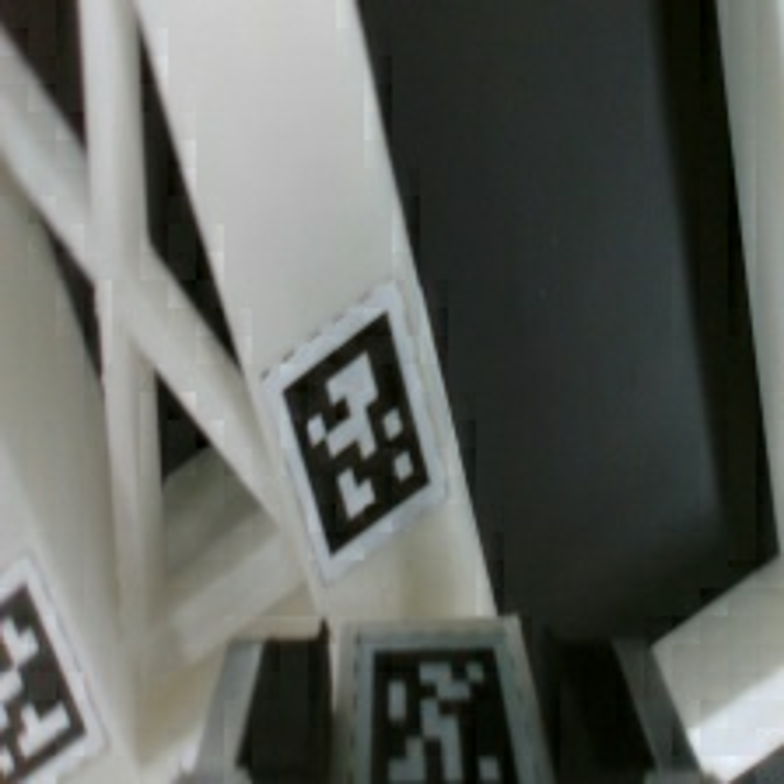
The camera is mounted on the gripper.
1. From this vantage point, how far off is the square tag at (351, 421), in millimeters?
About 99mm.
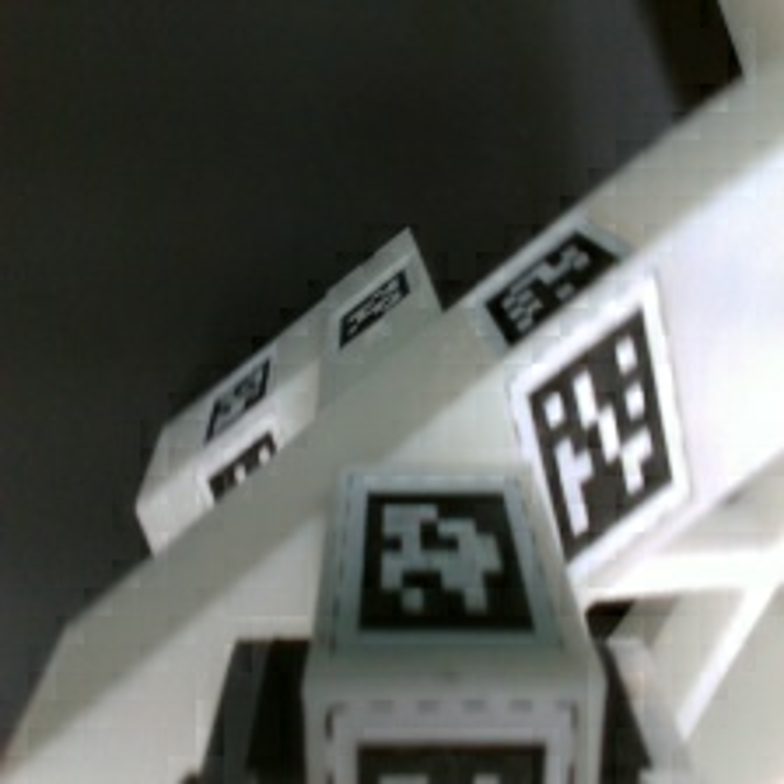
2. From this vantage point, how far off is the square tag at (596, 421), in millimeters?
About 101mm.
